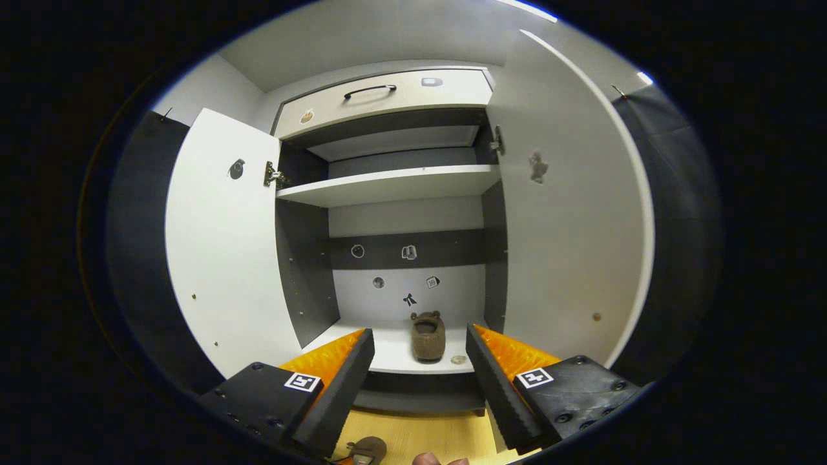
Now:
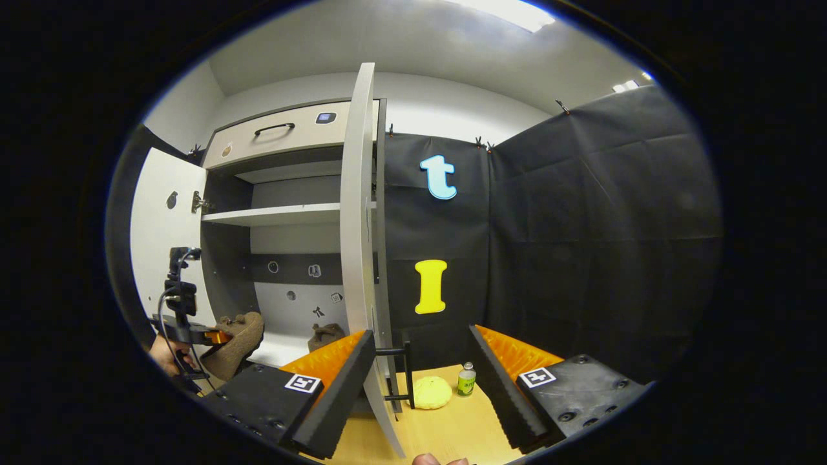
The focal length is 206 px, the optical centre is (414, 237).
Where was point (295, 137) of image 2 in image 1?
[401, 98]
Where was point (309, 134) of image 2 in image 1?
[417, 95]
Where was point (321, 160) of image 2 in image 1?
[428, 125]
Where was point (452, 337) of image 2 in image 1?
hidden
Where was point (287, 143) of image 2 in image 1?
[392, 103]
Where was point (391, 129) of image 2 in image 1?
hidden
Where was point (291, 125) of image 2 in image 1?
[392, 87]
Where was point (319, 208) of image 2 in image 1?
[449, 172]
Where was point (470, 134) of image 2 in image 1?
hidden
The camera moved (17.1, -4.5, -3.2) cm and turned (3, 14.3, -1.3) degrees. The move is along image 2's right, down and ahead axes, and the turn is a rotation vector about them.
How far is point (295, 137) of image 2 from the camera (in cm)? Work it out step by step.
Same point in image 1: (401, 98)
Lens distortion: too large to triangulate
Estimated depth ≈ 36.3 cm
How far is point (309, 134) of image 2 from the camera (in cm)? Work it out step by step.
Same point in image 1: (417, 95)
Lens distortion: too large to triangulate
Estimated depth ≈ 37.0 cm
